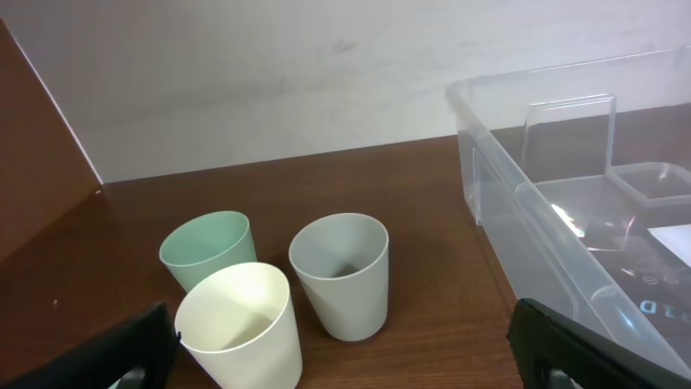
- From the wrist camera's view, which side of the mint-green cup at (207, 247) faces away from the gripper: left or right?
= left
- If this photo were printed on thin paper and viewed from the printed side, on which side would the cream cup at (240, 323) be: right or left?
= left
